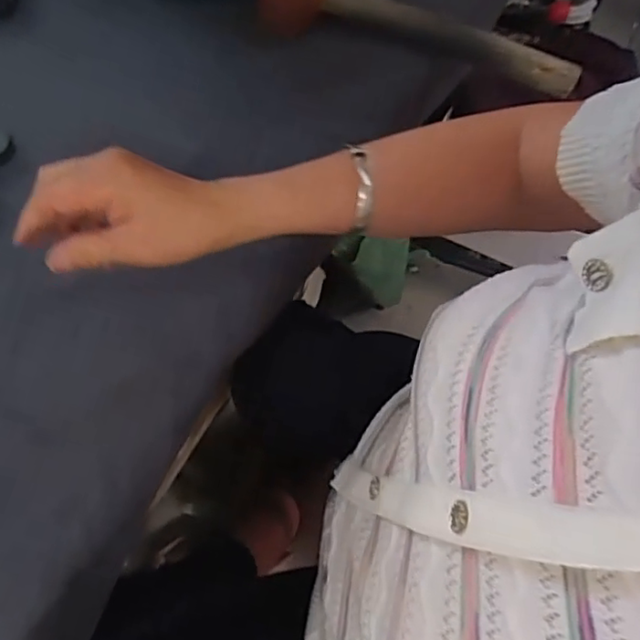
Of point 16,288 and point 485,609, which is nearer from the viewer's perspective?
point 485,609

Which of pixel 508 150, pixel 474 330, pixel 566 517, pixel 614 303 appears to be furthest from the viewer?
pixel 508 150

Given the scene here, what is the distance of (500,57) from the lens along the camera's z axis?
530 mm

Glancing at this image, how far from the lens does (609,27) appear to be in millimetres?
1629

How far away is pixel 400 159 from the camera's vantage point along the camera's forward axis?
0.386m

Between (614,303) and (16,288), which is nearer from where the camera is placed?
(614,303)

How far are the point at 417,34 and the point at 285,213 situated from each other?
0.287 meters

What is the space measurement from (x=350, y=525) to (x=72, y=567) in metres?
0.161

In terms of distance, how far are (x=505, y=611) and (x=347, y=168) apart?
25.8 centimetres

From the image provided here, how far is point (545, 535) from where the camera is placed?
200 mm

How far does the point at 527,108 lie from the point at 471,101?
0.569 metres

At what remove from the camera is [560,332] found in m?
0.239

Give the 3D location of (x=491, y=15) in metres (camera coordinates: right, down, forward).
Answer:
(0.242, -0.439, 0.843)

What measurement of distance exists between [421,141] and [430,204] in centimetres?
4.2

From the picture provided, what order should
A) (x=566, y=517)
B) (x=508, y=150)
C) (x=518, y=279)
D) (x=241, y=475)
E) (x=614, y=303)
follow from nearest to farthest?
1. (x=566, y=517)
2. (x=614, y=303)
3. (x=518, y=279)
4. (x=508, y=150)
5. (x=241, y=475)

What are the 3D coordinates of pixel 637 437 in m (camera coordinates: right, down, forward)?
(0.092, 0.034, 0.187)

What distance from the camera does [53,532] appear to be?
32.8 centimetres

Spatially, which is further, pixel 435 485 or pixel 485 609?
pixel 435 485

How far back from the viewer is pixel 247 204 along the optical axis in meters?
0.344

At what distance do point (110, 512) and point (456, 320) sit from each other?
0.750ft

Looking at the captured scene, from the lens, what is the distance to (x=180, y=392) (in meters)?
0.379

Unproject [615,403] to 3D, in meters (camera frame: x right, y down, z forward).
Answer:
(0.091, 0.025, 0.198)

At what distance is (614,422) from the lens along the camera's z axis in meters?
0.196
